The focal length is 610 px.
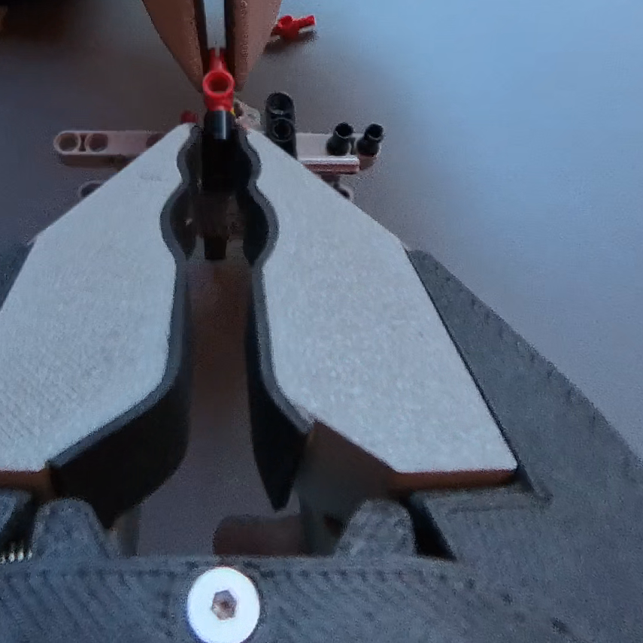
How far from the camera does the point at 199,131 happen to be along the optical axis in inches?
4.85

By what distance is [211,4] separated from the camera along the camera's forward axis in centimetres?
27.6

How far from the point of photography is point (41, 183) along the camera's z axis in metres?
0.25

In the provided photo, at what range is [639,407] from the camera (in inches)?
6.72

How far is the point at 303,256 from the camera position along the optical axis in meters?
0.10

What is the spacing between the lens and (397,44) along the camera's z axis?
236mm

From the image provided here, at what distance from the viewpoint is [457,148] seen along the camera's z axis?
21.1 cm

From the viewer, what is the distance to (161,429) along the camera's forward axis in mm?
73
